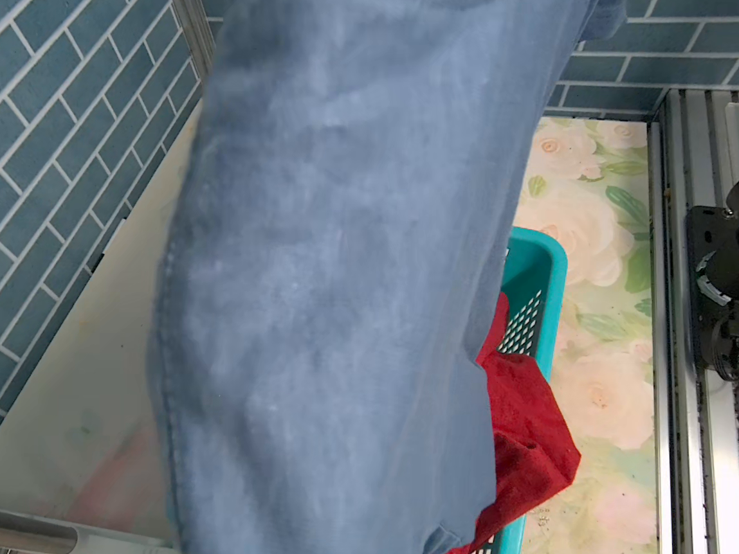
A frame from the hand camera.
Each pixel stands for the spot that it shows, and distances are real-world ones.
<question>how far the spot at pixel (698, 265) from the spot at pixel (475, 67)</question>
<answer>0.56 m.</answer>
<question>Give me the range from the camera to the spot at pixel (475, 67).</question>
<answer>0.09 m.</answer>
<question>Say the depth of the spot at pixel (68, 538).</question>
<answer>0.33 m.</answer>
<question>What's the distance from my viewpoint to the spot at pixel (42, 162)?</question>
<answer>0.51 m.</answer>
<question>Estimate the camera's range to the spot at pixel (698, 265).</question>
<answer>0.53 m.</answer>
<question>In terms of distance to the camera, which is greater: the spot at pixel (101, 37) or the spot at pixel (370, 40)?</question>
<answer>The spot at pixel (101, 37).</answer>
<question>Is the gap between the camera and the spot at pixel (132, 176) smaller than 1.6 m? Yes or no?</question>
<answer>Yes.</answer>
